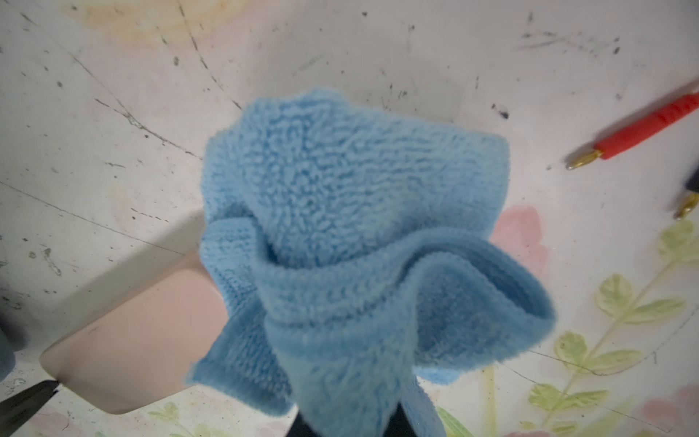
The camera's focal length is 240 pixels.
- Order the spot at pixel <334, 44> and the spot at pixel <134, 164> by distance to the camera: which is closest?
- the spot at pixel <334, 44>
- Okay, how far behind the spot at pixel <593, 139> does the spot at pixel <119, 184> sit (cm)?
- 2.4 centimeters
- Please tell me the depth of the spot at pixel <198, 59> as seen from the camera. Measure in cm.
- 11.2 centimeters
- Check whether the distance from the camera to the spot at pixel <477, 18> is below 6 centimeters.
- no
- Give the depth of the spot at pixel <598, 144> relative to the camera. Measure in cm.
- 11.5 centimeters
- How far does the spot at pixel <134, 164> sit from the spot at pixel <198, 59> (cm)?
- 6.7 centimeters
